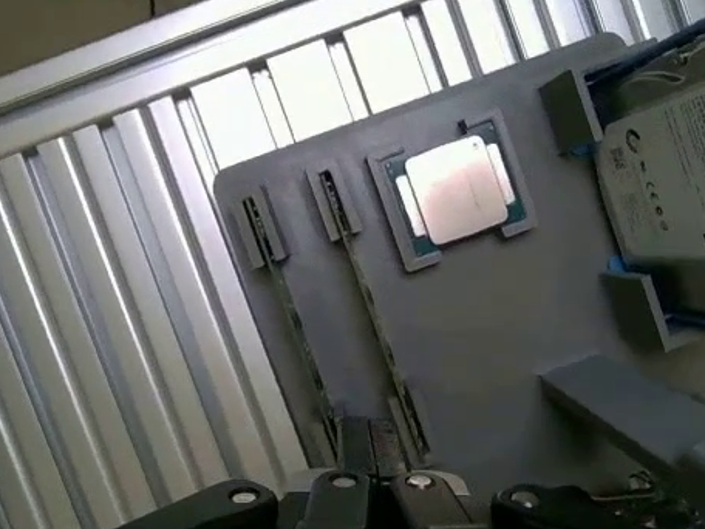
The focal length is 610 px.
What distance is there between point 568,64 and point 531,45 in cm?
2.0

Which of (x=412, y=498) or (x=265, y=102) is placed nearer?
(x=412, y=498)

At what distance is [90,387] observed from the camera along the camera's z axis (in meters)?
0.296

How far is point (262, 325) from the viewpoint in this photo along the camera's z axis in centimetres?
29.5

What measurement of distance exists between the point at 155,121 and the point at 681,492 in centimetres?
26.1

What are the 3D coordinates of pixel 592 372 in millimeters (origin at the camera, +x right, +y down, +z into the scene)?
(108, 48, 279)

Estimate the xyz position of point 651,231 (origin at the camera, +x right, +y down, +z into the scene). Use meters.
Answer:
(0.124, -0.014, 0.259)

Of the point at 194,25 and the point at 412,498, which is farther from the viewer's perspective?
the point at 194,25

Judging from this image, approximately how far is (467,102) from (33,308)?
235 millimetres

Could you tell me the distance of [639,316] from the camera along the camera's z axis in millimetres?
273

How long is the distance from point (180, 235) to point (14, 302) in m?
0.090

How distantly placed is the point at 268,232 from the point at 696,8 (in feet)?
0.775

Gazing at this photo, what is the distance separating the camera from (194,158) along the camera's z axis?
29.6cm

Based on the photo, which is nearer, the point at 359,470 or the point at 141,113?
the point at 359,470

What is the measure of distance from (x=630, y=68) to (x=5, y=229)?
290 millimetres

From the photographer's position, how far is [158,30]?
28.9 centimetres

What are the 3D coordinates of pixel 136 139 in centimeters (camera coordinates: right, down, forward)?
(-10.6, -6.1, 29.3)

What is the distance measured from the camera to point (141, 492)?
0.978ft

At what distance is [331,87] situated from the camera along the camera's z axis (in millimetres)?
296

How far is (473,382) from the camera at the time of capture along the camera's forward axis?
296 mm

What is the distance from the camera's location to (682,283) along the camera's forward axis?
0.831 ft
